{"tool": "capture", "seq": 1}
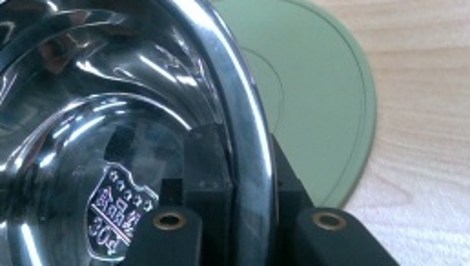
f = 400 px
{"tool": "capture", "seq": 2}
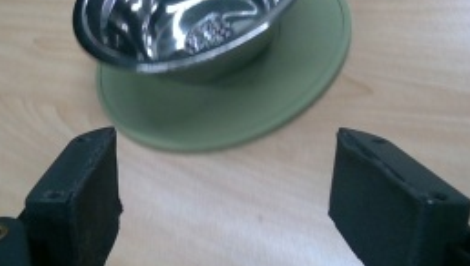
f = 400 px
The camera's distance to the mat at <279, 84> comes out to 215mm.
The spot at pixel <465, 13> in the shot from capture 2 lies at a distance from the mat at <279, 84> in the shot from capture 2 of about 100mm.
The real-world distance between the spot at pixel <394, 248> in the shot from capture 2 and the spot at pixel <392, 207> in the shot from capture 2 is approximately 8mm.
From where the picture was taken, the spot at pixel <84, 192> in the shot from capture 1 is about 148mm away.
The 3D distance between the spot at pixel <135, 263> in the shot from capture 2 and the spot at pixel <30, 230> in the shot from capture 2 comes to 125mm.
